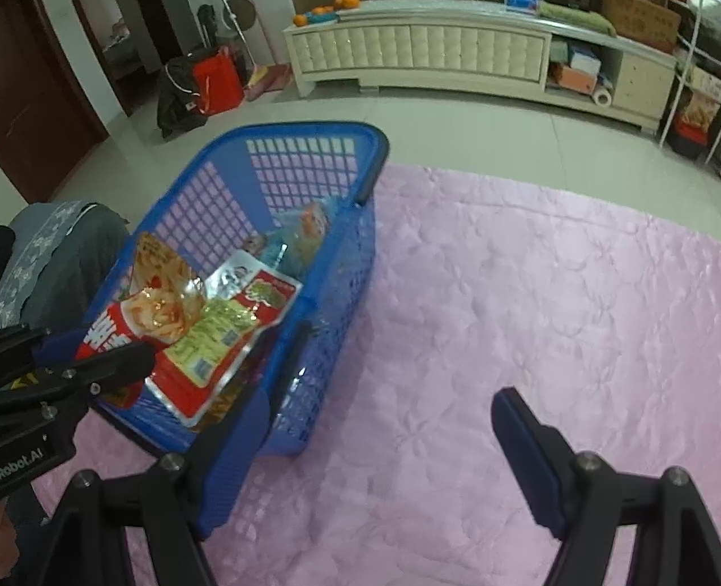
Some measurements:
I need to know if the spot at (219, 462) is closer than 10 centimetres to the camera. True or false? True.
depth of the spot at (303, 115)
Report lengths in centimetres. Depth: 137.3 centimetres.
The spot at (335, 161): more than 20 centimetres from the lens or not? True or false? True.
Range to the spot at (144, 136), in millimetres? Maybe 1729 millimetres.
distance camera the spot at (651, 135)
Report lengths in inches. About 40.1 inches from the camera.
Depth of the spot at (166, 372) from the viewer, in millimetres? Estimated at 226 millimetres.
